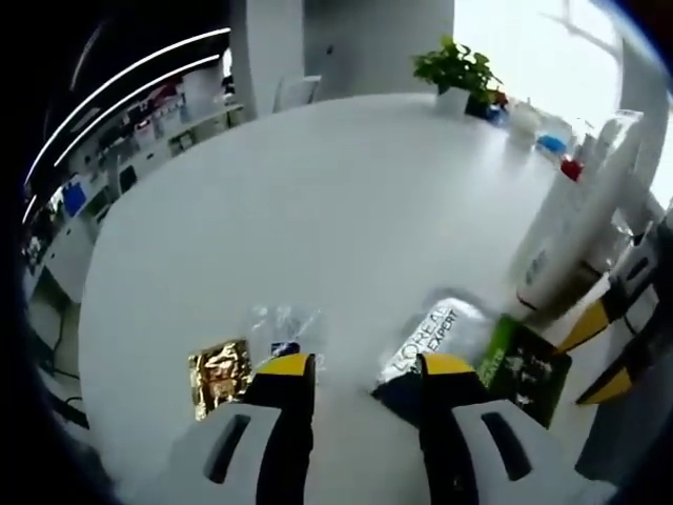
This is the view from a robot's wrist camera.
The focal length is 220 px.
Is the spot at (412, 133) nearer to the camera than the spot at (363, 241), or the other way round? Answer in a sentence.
Weighing the spot at (363, 241) against the spot at (412, 133) for camera distance, the nearer is the spot at (363, 241).
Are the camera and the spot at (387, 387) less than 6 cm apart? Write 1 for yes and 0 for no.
0
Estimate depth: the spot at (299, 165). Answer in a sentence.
Along the camera's viewing axis, the spot at (299, 165) is 35.2 cm out.
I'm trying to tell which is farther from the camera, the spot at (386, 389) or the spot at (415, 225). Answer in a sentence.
Of the spot at (386, 389) and the spot at (415, 225), the more remote from the camera is the spot at (415, 225).
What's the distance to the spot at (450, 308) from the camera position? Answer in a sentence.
From the viewpoint of this photo, the spot at (450, 308) is 16.8 cm away.
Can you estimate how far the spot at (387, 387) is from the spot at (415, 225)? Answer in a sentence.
Taking depth into account, the spot at (415, 225) and the spot at (387, 387) are 16.9 cm apart.
